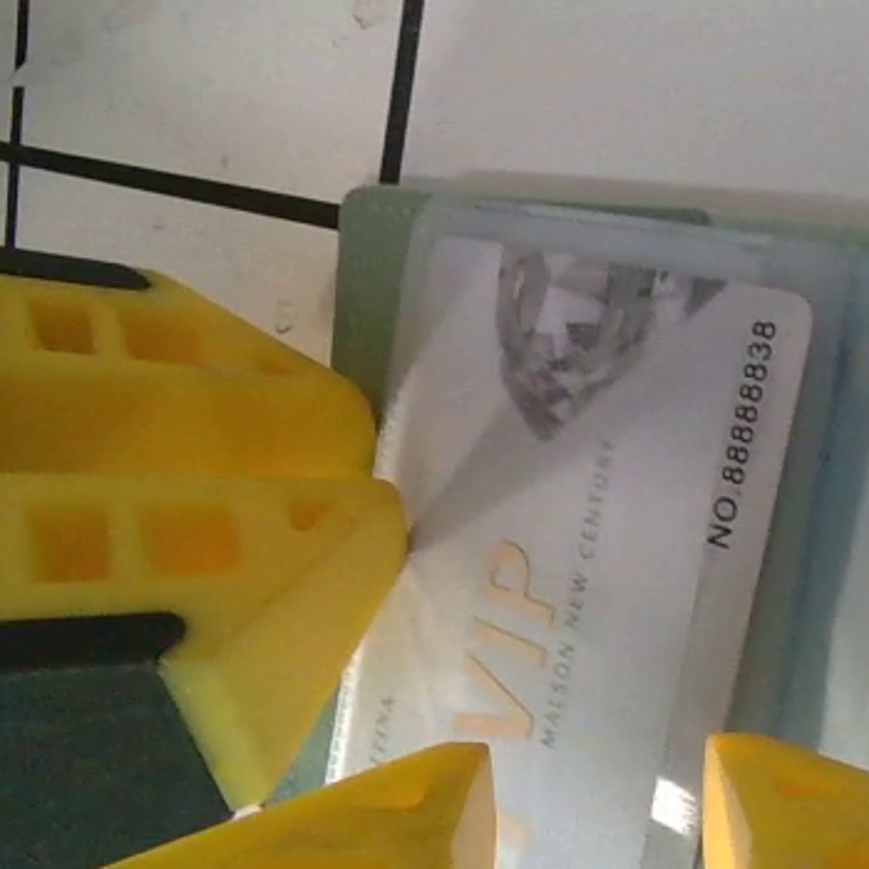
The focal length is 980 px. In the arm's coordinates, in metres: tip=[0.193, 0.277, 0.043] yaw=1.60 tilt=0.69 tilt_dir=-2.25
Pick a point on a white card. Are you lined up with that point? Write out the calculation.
White card: pixel (599, 492)
Going straight down, the gripper lands at: (692, 724)
Error right in the picture ≈ -0.011 m
Error up in the picture ≈ 0.026 m
Picture right, in the arm's axes = (cos(yaw), sin(yaw)) = (cos(1.60), sin(1.60)) = (-0.029, 1.000)
Picture up, in the arm's axes = (-sin(yaw), cos(yaw)) = (-1.000, -0.029)
Move = error right × picture right + error up × picture up = -0.011 × (-0.029, 1.000) + 0.026 × (-1.000, -0.029) = (-0.026, -0.012) m
Target = tip + move = (0.193, 0.277) + (-0.026, -0.012) = (0.167, 0.265) m
Distance to move = √((-0.026)² + (-0.012)²) = 0.029 m
Lined up (within 0.02 m)? 0.029 ≥ 0.02, so no
